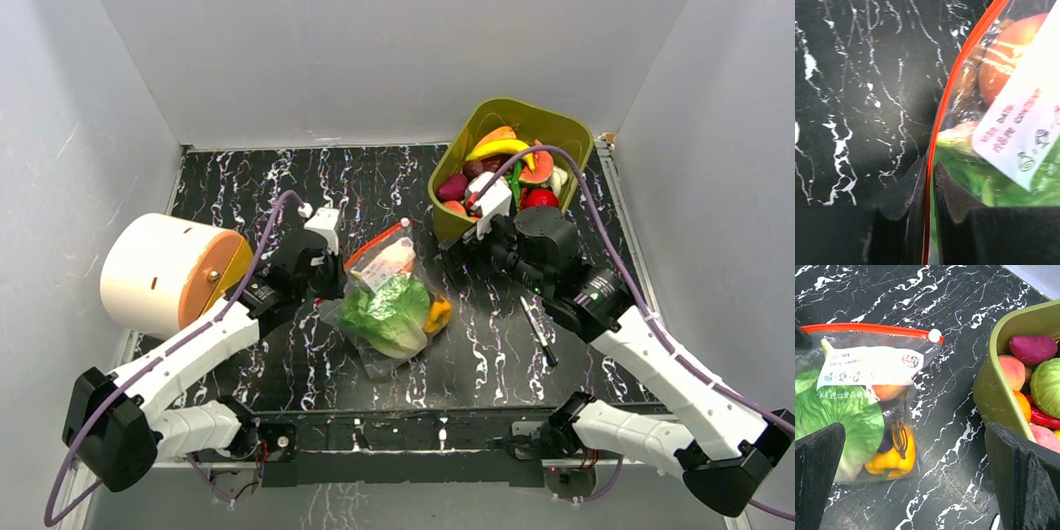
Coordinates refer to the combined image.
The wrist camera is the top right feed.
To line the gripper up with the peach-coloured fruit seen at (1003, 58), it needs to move 4.5 centimetres to the right.
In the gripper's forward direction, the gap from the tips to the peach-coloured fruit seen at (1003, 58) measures 4.8 centimetres.
